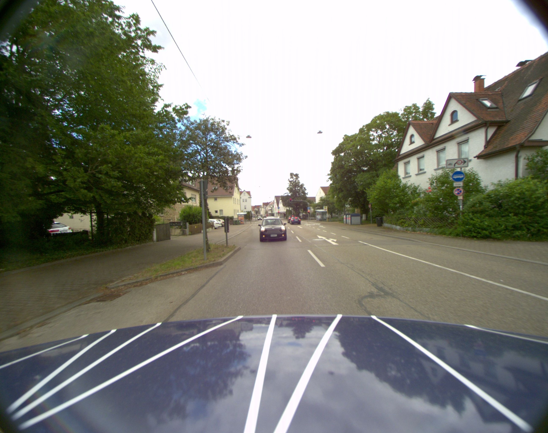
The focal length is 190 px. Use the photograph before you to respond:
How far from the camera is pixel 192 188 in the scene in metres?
32.6

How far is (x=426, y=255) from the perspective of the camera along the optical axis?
810 centimetres

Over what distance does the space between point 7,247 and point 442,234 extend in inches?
776

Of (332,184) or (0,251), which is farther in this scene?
(332,184)

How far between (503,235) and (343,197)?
22059 millimetres

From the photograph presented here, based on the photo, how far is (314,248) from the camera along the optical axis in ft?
32.9

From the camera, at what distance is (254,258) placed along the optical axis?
311 inches

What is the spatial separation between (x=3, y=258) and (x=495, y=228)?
19.6m

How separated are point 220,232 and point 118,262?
15.6m

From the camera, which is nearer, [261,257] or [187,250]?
[261,257]

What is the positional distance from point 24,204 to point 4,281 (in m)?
2.20

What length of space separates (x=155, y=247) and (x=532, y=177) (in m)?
20.7

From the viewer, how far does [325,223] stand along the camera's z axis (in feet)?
123

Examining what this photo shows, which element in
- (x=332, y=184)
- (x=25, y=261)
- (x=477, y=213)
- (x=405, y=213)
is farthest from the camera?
(x=332, y=184)

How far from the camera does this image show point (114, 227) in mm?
9242

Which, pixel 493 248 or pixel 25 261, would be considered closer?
pixel 25 261

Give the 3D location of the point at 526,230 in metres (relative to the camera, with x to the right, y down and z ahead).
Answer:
(11.55, 0.54, 8.82)

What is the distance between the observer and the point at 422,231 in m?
13.2

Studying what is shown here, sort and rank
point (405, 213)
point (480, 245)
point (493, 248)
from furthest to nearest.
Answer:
point (405, 213) → point (480, 245) → point (493, 248)

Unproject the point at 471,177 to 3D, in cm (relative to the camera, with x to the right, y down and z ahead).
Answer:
(1110, -229, 1085)

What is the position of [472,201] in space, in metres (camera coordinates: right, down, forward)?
(10.72, -0.93, 10.47)

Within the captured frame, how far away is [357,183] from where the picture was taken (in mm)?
30042

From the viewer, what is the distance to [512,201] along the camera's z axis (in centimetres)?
874
